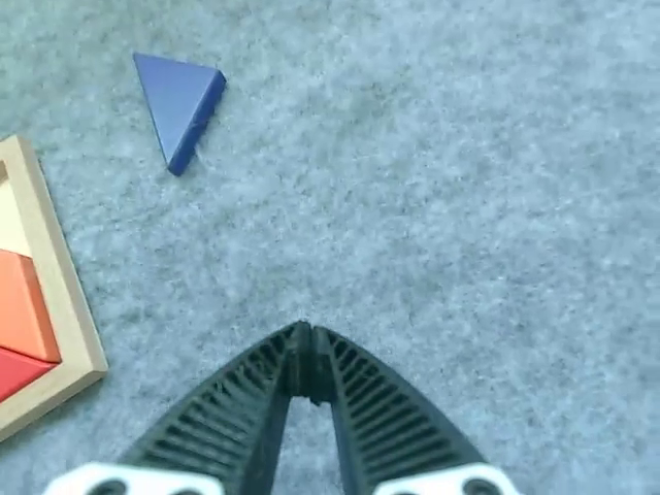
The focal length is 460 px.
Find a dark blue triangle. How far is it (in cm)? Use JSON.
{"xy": [180, 97], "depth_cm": 19.1}
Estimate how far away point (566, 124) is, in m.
0.158
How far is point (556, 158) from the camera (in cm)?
15.6
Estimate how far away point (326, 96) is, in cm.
18.5
